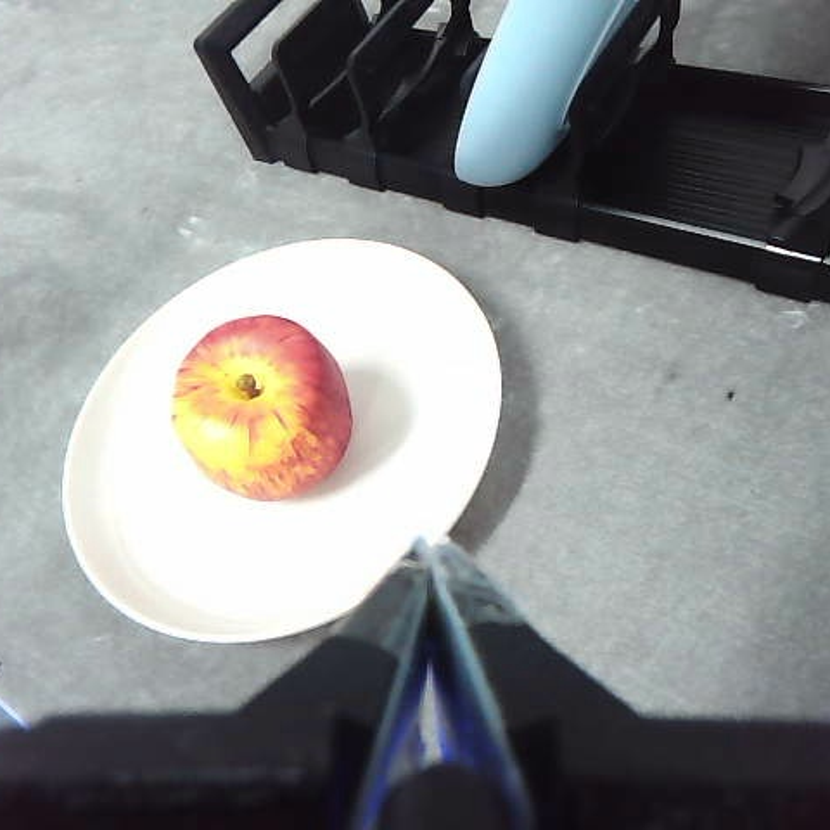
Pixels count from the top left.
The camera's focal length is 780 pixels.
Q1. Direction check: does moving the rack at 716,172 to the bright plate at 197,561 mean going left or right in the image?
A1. left

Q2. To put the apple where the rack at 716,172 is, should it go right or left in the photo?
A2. right

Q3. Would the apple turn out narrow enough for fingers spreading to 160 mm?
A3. yes

